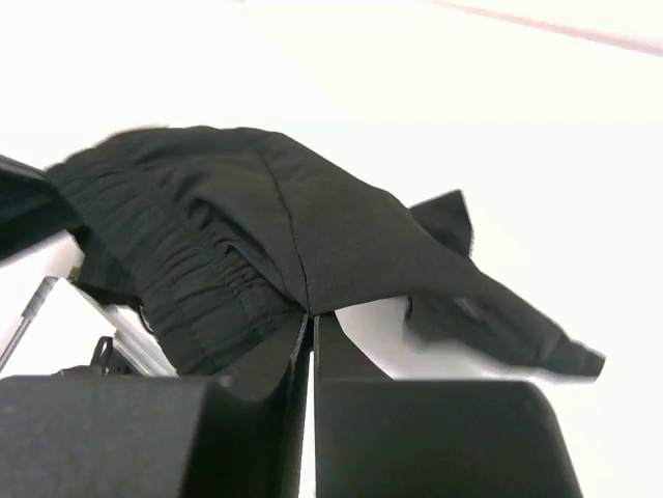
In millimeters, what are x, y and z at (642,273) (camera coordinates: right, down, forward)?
(352, 21, 454)

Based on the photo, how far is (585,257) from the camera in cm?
47.7

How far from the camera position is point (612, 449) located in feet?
1.405

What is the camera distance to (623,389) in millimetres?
436

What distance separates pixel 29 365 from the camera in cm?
75.8

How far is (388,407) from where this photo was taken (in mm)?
32

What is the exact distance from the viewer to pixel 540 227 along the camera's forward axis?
19.78 inches

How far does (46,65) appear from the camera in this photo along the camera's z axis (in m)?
0.636

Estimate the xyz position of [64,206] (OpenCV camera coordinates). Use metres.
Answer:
(-0.167, -0.030, 0.251)

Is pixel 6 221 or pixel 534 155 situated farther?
pixel 534 155

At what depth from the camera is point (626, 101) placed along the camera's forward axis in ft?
1.638

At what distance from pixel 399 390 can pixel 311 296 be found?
113 mm

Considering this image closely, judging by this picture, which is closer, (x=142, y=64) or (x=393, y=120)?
(x=393, y=120)

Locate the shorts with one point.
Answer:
[269,228]

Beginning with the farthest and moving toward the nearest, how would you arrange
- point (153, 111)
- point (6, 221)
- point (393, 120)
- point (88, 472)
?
point (153, 111)
point (393, 120)
point (6, 221)
point (88, 472)

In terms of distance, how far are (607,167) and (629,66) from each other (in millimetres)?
137

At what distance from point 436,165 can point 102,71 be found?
595mm

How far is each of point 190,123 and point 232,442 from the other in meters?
0.808
